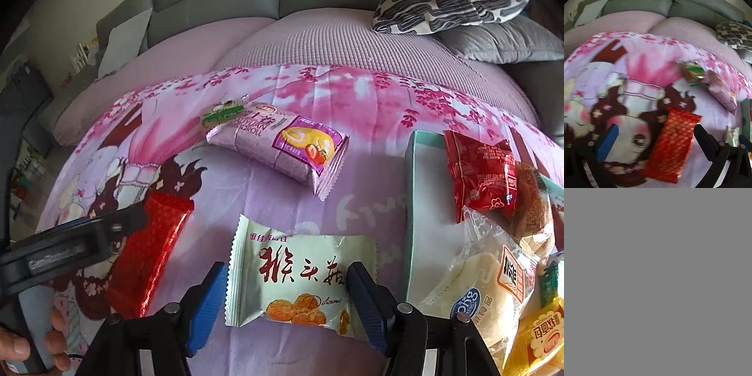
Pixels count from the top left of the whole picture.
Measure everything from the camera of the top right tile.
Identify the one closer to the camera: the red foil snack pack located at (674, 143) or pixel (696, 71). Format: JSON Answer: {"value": "red foil snack pack located at (674, 143)"}
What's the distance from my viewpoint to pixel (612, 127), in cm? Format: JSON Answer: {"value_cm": 9.0}
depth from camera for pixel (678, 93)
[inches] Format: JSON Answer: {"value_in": 6.3}
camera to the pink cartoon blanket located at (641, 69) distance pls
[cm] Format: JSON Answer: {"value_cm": 16.9}
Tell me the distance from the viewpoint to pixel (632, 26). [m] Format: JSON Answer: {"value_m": 0.334}
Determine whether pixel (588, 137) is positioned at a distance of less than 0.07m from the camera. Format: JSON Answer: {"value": false}
